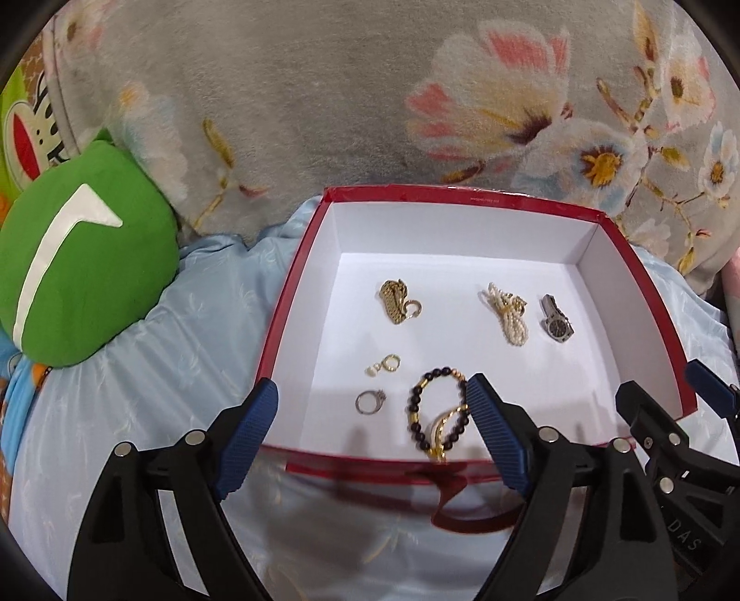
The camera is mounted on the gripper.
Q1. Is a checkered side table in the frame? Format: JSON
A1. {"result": false}

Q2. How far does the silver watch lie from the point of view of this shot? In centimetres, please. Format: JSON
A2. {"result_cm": 23.8}

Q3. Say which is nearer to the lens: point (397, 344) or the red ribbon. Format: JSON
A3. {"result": "red ribbon"}

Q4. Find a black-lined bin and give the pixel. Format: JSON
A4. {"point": null}

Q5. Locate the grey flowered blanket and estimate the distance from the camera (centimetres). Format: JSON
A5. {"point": [324, 102], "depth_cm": 23.6}

